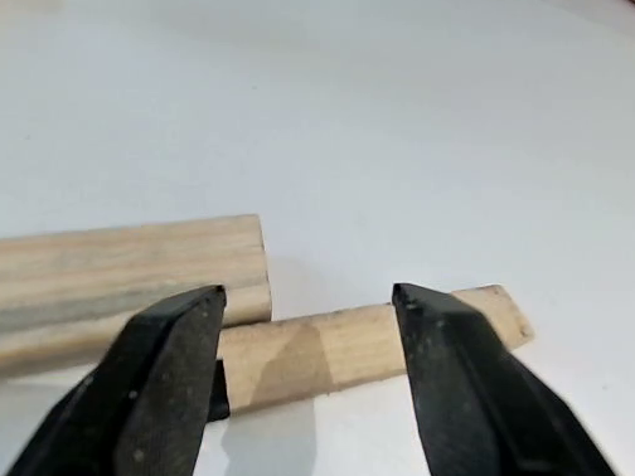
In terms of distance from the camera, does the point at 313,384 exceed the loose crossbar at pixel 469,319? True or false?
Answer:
true
